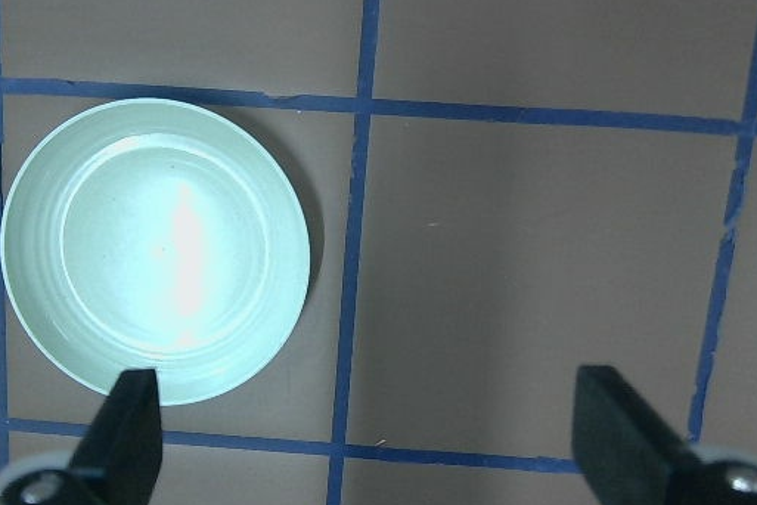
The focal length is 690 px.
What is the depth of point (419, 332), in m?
0.46
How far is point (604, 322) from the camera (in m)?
0.45
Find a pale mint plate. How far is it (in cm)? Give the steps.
Location: (157, 248)
Endpoints: (7, 220), (308, 283)
Size in the image = sqrt((308 - 7)^2 + (283 - 220)^2) = 308 px
Real size ≈ 19.4 cm
Distance = focal length * real size / size in the image = 690 * 19.4 / 308 = 43.5 cm
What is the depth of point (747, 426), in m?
0.46
